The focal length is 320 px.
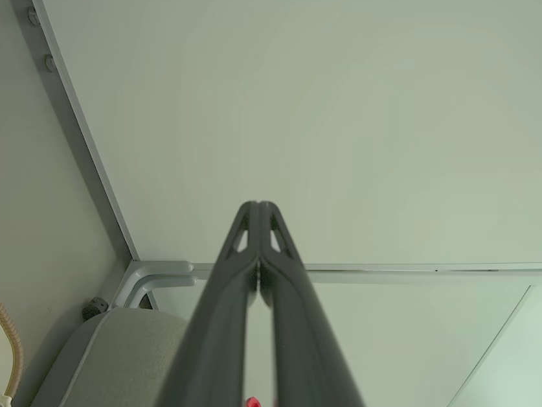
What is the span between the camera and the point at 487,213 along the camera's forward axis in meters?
0.778

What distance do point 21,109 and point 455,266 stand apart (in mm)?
1098

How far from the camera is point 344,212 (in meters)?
0.795

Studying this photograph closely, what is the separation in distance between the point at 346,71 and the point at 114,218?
0.746 meters

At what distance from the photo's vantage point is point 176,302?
3.429 feet

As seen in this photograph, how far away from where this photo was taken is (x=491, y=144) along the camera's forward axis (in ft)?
2.174

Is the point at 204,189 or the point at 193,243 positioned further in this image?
the point at 193,243

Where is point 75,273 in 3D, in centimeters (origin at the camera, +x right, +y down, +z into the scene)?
(-47.5, 17.2, 73.9)

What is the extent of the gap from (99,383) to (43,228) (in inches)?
13.10

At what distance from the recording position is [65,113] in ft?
2.273

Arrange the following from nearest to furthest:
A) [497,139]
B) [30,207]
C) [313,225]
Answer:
[30,207], [497,139], [313,225]

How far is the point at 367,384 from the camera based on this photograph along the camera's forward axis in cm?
131.5

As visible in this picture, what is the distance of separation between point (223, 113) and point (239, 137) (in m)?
0.063

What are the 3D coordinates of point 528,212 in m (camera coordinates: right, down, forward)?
(0.608, 0.020, 0.771)

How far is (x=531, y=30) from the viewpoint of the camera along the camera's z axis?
533 mm

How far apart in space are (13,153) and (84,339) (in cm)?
40.2

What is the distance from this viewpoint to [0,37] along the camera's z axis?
1.688 feet

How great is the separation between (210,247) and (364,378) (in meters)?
0.880

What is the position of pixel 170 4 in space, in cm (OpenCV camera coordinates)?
(-17.3, -34.7, 52.2)

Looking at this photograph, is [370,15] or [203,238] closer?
[370,15]

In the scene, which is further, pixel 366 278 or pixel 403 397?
pixel 403 397

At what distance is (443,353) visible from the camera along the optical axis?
1.151m

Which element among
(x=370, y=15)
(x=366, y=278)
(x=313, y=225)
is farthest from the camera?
(x=366, y=278)
